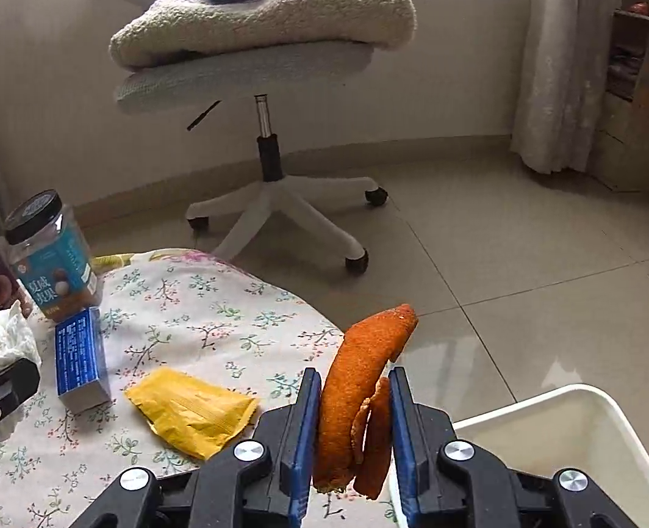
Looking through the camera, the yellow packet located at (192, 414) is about 11.4 inches away.
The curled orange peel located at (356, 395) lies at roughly 4.0 inches from the camera.
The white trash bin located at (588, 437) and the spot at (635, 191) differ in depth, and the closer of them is the white trash bin located at (588, 437).
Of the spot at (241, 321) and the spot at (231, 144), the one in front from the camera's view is the spot at (241, 321).
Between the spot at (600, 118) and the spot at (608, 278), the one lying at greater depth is the spot at (600, 118).
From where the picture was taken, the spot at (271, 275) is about 34.6 inches away.
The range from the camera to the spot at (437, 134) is 51.4 inches.
